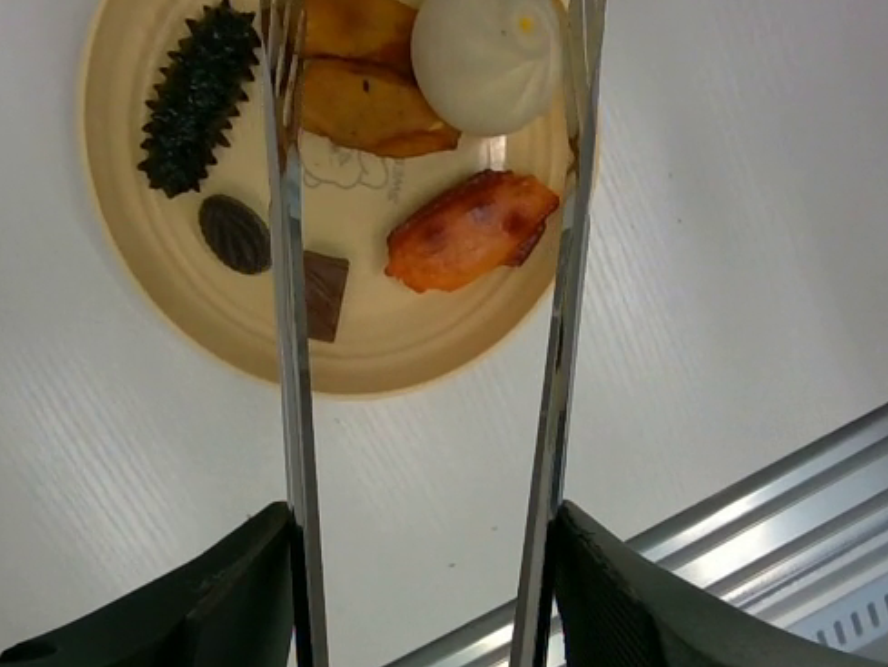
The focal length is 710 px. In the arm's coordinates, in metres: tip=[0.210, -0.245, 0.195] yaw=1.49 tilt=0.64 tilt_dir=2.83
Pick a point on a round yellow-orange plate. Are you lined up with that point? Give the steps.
Round yellow-orange plate: pixel (371, 362)
Going straight down, the gripper lands at: (362, 376)
Error right in the image ≈ 0.005 m
Error up in the image ≈ 0.005 m
Image right, in the arm's axes = (cos(yaw), sin(yaw)) = (cos(1.49), sin(1.49)) = (0.081, 0.997)
Image up, in the arm's axes = (-sin(yaw), cos(yaw)) = (-0.997, 0.081)
Move = error right × image right + error up × image up = 0.005 × (0.081, 0.997) + 0.005 × (-0.997, 0.081) = (-0.005, 0.005) m
New position = tip + move = (0.210, -0.245) + (-0.005, 0.005) = (0.205, -0.240) m
Length of the move = √((-0.005)² + 0.005²) = 0.007 m
Lined up (within 0.02 m)? 0.007 < 0.02, so yes
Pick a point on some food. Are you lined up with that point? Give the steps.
Food: pixel (471, 229)
Going straight down, the gripper lands at: (362, 376)
Error right in the image ≈ 0.045 m
Error up in the image ≈ 0.062 m
Image right, in the arm's axes = (cos(yaw), sin(yaw)) = (cos(1.49), sin(1.49)) = (0.081, 0.997)
Image up, in the arm's axes = (-sin(yaw), cos(yaw)) = (-0.997, 0.081)
Move = error right × image right + error up × image up = 0.045 × (0.081, 0.997) + 0.062 × (-0.997, 0.081) = (-0.058, 0.050) m
New position = tip + move = (0.210, -0.245) + (-0.058, 0.050) = (0.152, -0.195) m
Length of the move = √((-0.058)² + 0.050²) = 0.077 m
Lined up (within 0.02 m)? 0.077 ≥ 0.02, so no
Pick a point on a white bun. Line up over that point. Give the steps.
White bun: pixel (483, 53)
Going straight down, the gripper lands at: (362, 376)
Error right in the image ≈ 0.043 m
Error up in the image ≈ 0.122 m
Image right, in the arm's axes = (cos(yaw), sin(yaw)) = (cos(1.49), sin(1.49)) = (0.081, 0.997)
Image up, in the arm's axes = (-sin(yaw), cos(yaw)) = (-0.997, 0.081)
Move = error right × image right + error up × image up = 0.043 × (0.081, 0.997) + 0.122 × (-0.997, 0.081) = (-0.118, 0.053) m
New position = tip + move = (0.210, -0.245) + (-0.118, 0.053) = (0.092, -0.192) m
Length of the move = √((-0.118)² + 0.053²) = 0.129 m
Lined up to begin with (within 0.02 m)? 0.129 ≥ 0.02, so no
